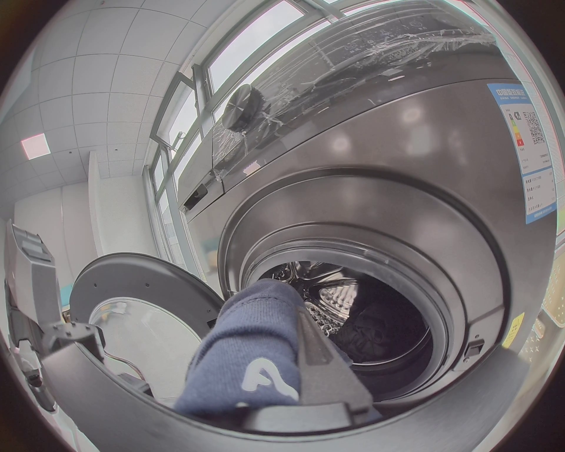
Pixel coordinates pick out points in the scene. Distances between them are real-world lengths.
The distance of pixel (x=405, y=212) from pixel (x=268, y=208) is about 5.5 in.
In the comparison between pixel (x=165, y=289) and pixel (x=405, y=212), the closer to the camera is pixel (x=405, y=212).
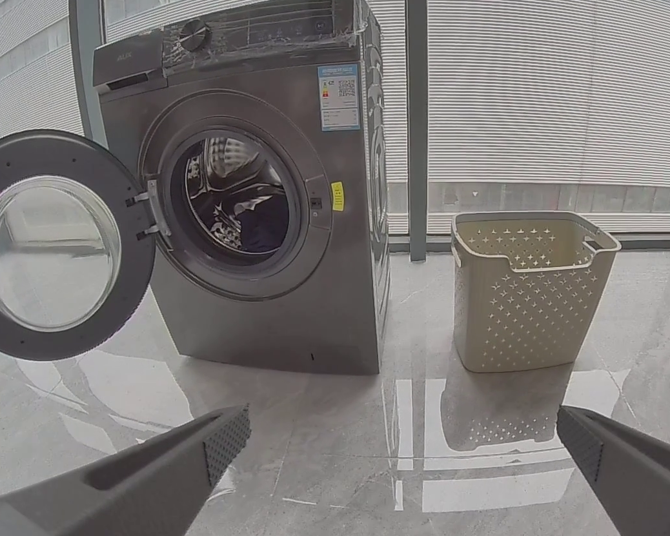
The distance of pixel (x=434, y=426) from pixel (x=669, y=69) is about 63.9 in.
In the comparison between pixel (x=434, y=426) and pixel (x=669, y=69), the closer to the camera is pixel (x=434, y=426).
